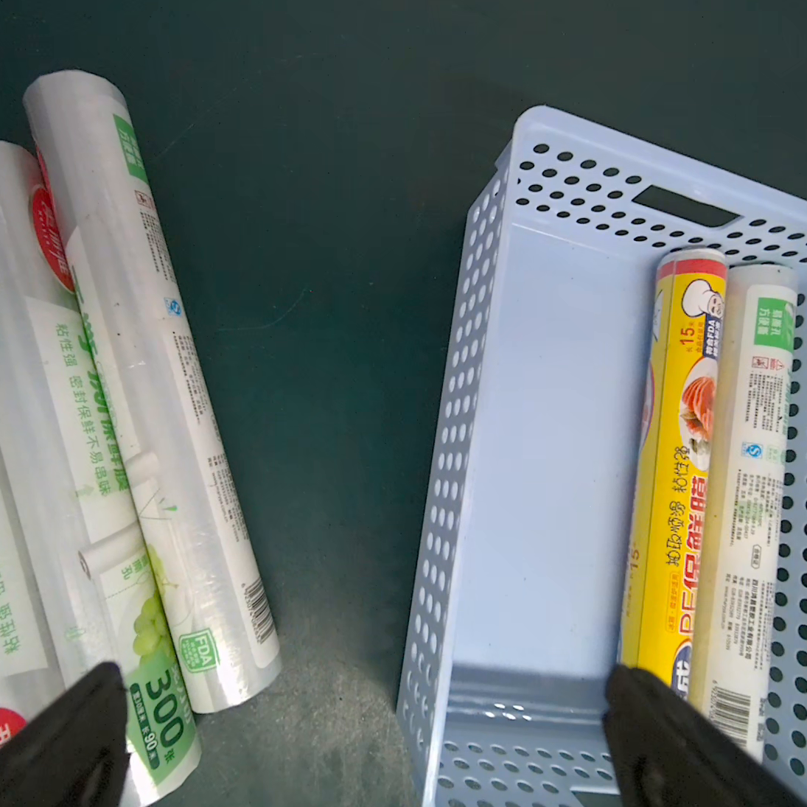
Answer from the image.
- Is more or less of the white roll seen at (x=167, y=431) found on the photo's left half than on its right half?
Options: less | more
- more
- If I add a logo on one half, which half keeps it off the white roll, left or right?
Options: left | right
- right
